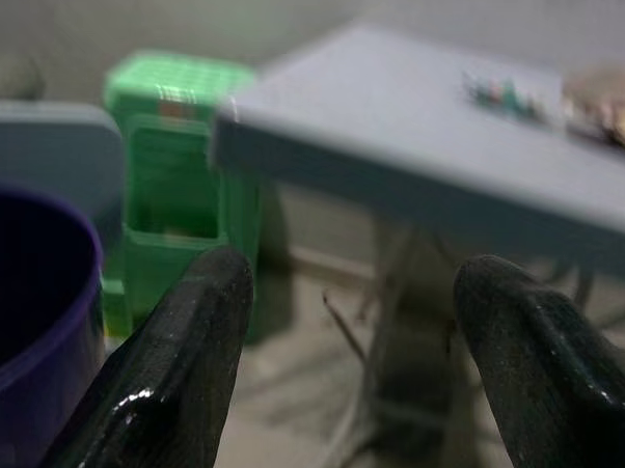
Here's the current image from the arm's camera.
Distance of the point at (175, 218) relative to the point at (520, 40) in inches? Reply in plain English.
~33.0 in
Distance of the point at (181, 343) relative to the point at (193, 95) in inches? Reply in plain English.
~31.7 in
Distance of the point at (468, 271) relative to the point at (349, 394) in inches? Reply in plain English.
~38.2 in
